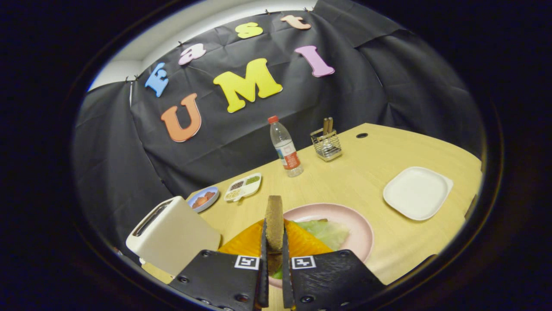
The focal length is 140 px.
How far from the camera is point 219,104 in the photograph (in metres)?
0.730

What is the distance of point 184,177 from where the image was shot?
780mm

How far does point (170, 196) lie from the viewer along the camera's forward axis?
2.351 feet

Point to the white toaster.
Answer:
(172, 233)

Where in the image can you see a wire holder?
(326, 144)

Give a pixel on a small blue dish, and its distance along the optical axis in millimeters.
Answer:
[203, 198], 508 millimeters

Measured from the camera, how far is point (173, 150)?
0.729m

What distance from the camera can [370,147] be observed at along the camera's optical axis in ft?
1.392

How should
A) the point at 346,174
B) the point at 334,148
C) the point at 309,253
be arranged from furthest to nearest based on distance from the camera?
the point at 334,148 → the point at 346,174 → the point at 309,253

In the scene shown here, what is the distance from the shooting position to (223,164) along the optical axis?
0.816 metres

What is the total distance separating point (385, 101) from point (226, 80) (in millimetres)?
1115

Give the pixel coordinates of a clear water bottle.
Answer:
[285, 149]

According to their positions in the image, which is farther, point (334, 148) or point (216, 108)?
point (216, 108)

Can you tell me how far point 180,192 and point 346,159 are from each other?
104.2 centimetres

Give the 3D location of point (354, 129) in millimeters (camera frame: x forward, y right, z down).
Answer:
(673, 411, -176)

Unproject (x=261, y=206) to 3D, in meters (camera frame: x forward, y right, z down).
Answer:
(0.375, -0.053, 0.160)

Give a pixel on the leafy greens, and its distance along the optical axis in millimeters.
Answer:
(325, 232), 177 millimeters

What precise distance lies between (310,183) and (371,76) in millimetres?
992

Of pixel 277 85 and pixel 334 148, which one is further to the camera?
pixel 277 85

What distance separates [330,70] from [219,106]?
76.6 cm

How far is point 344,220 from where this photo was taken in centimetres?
19.8

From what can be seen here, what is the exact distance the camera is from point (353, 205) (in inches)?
9.39

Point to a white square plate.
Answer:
(418, 192)
